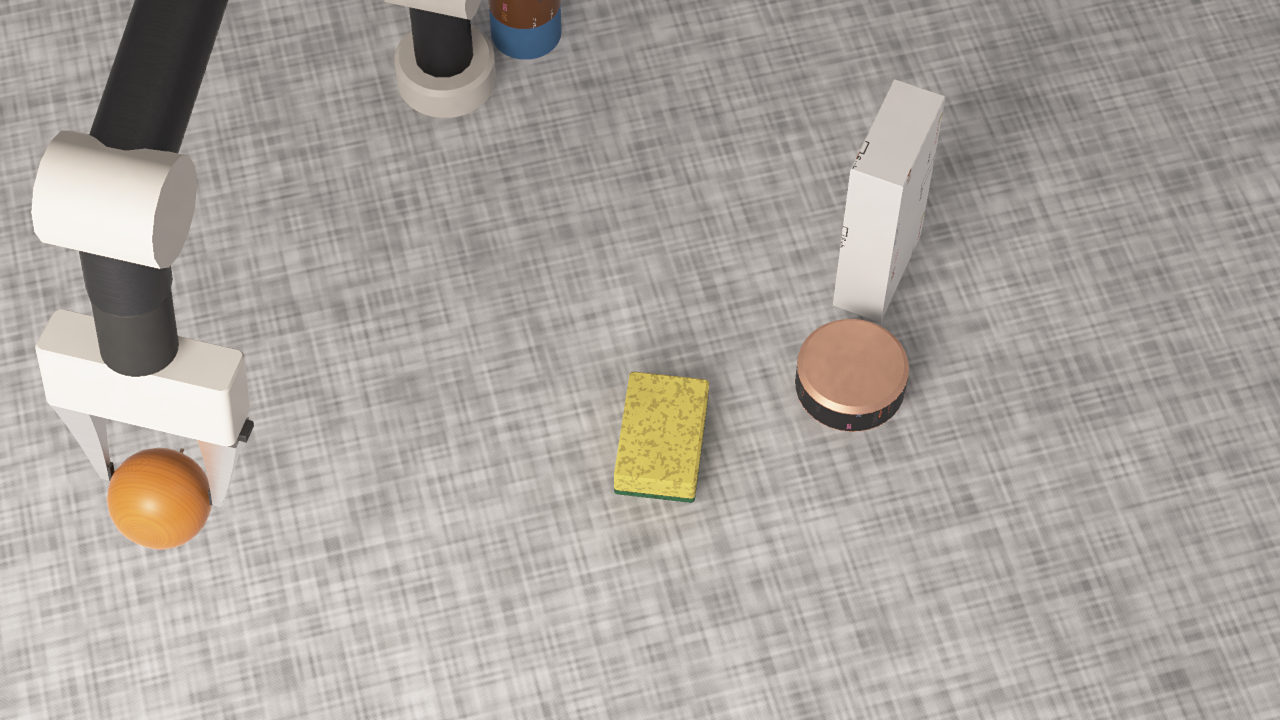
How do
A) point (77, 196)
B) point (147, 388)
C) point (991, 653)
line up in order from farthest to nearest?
point (991, 653) > point (147, 388) > point (77, 196)

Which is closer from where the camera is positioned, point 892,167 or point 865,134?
point 892,167

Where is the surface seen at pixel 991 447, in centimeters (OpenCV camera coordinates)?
(26.7, 6.6, 182.6)

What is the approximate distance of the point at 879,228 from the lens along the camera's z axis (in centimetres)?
178.3

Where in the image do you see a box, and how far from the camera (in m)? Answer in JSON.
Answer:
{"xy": [887, 199], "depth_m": 1.750}

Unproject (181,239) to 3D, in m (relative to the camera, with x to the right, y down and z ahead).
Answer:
(-0.251, -0.066, 1.316)

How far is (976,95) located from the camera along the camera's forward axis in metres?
2.003

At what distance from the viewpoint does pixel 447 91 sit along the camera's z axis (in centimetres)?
196.0

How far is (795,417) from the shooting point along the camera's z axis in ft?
6.033

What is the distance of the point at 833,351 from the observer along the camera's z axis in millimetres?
1829

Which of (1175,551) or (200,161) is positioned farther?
(200,161)

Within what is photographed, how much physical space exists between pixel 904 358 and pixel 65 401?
0.674m

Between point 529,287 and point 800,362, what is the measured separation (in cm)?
23.0

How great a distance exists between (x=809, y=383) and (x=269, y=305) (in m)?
0.431

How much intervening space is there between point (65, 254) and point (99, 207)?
0.669 meters

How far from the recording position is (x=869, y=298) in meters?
1.863

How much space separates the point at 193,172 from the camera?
131.1 centimetres

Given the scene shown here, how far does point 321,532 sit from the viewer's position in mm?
1785
